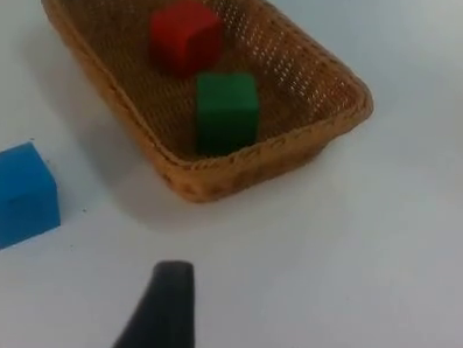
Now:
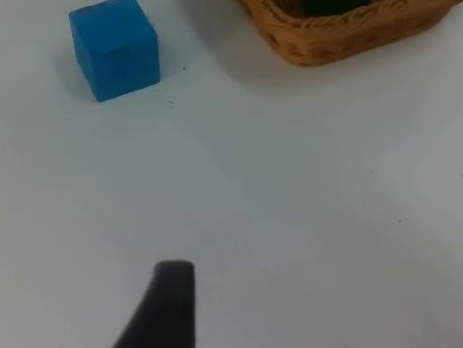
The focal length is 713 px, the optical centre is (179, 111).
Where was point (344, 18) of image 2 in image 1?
[230, 158]
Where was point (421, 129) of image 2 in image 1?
[309, 258]
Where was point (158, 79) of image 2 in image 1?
[58, 223]
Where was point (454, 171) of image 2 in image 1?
[340, 298]
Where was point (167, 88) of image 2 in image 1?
[67, 231]
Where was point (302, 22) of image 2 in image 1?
[192, 165]
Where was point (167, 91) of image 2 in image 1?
[67, 234]
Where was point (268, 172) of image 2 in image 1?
hidden
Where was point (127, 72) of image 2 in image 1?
[27, 219]
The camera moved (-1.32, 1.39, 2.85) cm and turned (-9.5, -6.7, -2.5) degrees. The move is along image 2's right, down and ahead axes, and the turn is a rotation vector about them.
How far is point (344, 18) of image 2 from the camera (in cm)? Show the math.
Match in image 1: (230, 158)
Lens distortion: small
Corrected for the turn = (230, 158) rotated by (9.5, 6.7, 2.5) degrees = (316, 43)
Parallax in x = 316 - 344 = -28 px
Pixels from centre = 316 - 179 = 137 px
Depth = (focal length · move right - pixels from centre · move ahead) / parallax = (713 · (-1.32) - 137 · 2.85) / (-28) = (-941.16 - 390.45) / (-28) = -1331.61 / (-28) = 47.6 cm
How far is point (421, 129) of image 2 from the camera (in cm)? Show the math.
Match in image 1: (309, 258)
Lens distortion: small
Corrected for the turn = (309, 258) rotated by (9.5, 6.7, 2.5) degrees = (390, 147)
Parallax in x = 390 - 421 = -31 px
Pixels from centre = 390 - 179 = 211 px
Depth = (focal length · move right - pixels from centre · move ahead) / parallax = (713 · (-1.32) - 211 · 2.85) / (-31) = (-941.16 - 601.35) / (-31) = -1542.51 / (-31) = 49.8 cm
